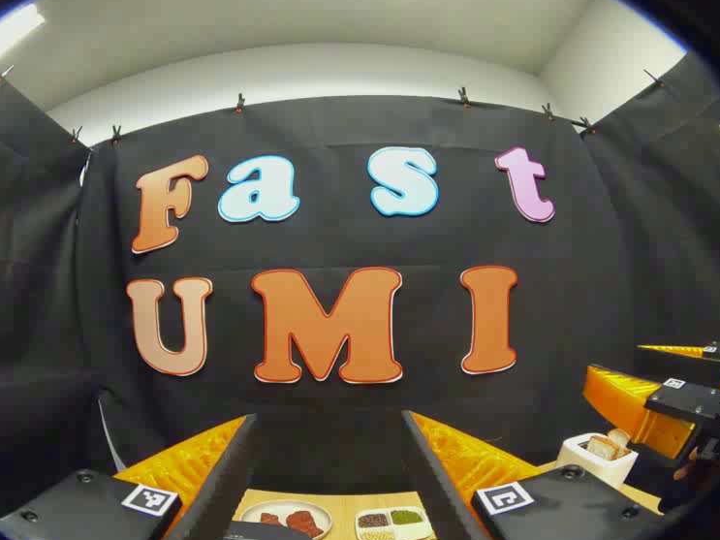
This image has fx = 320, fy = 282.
**Question:** The spot at pixel (x=355, y=388) and the spot at pixel (x=183, y=162): which one is nearer to the camera?
**Answer:** Going with the spot at pixel (x=355, y=388).

**Question:** Can you tell me which is farther away, the spot at pixel (x=302, y=149) or the spot at pixel (x=265, y=311)?
**Answer:** The spot at pixel (x=302, y=149).

**Question:** Can you see whether the spot at pixel (x=327, y=472) or the spot at pixel (x=115, y=301) is farther from the camera?
**Answer:** That would be the spot at pixel (x=115, y=301).

**Question:** Roughly how far is the spot at pixel (x=265, y=311) from the spot at pixel (x=183, y=162) in the actual scene in cm?
**Answer:** I get 64.1 cm.

**Question:** At what distance from the camera does the spot at pixel (x=297, y=204) appear in cm?
**Answer:** Maybe 78.7 cm.

